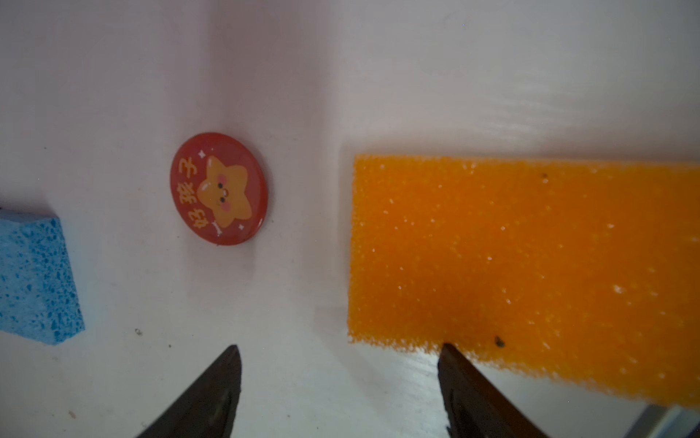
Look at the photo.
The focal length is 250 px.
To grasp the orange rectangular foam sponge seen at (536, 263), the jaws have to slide right.
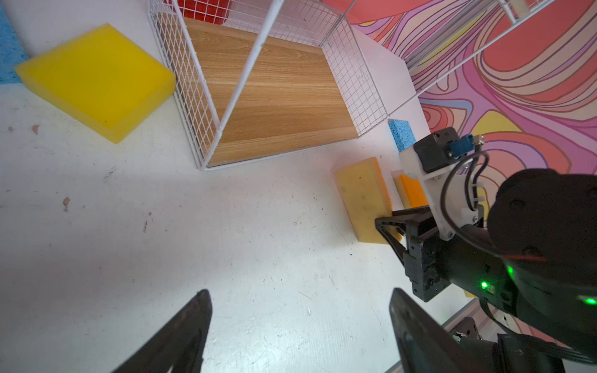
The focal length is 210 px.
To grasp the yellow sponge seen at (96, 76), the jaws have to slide left.
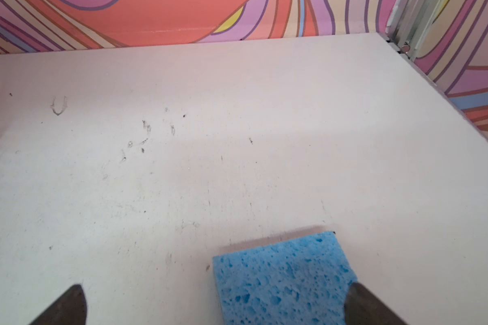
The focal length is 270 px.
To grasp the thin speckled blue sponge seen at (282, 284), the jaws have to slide right.
